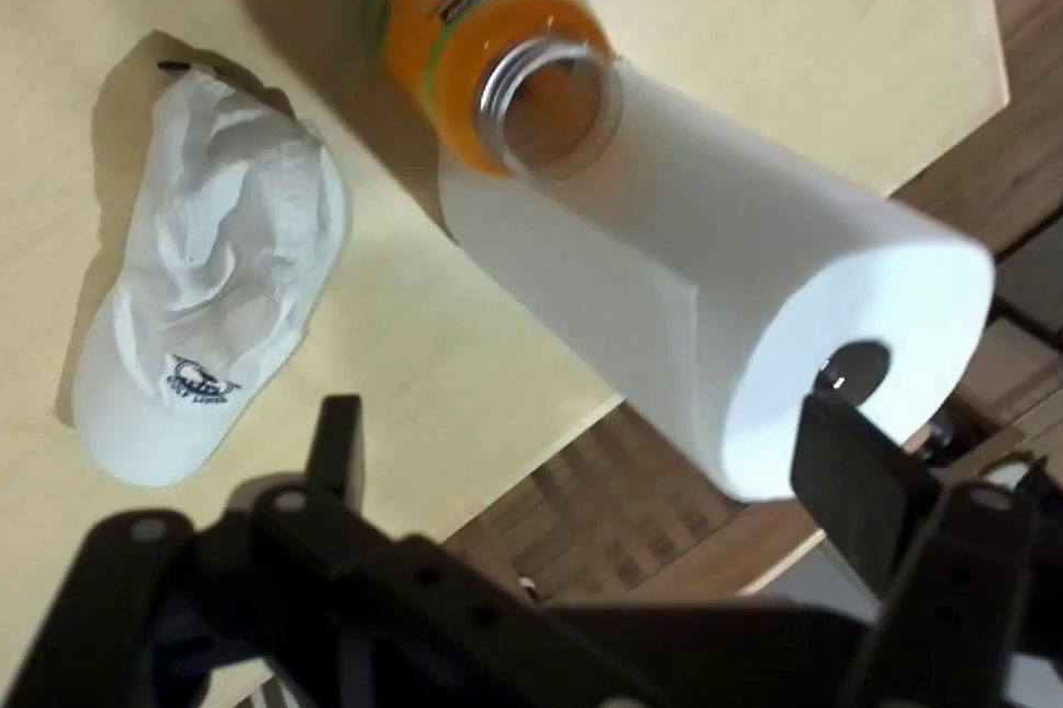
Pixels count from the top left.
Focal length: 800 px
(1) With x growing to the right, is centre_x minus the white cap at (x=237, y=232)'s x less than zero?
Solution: no
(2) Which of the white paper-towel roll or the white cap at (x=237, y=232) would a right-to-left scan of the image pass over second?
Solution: the white cap
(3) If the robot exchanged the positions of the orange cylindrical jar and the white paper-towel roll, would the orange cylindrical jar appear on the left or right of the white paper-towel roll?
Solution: right
